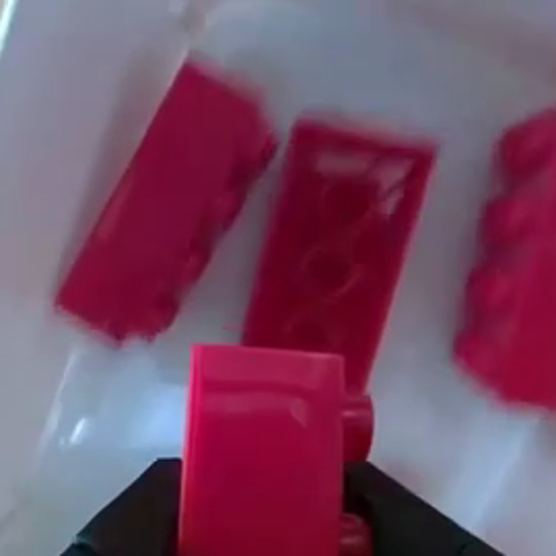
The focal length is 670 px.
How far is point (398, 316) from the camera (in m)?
0.175
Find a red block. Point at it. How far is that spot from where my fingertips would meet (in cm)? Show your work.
Where the fingertips would meet: pixel (256, 493), depth ≈ 11.0 cm
Red block: pixel (204, 151), depth ≈ 14.8 cm
Forward = object depth − fingertip depth = 14.8 − 11.0 = 3.8 cm
Right of the fingertips ≈ -0.8 cm
Down from the fingertips ≈ -6.9 cm
Total distance = √(forward² + right² + down²) = √(3.8² + (-0.8)² + (-6.9)²) = 7.9 cm
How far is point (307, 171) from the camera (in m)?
0.150
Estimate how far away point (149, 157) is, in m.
0.149
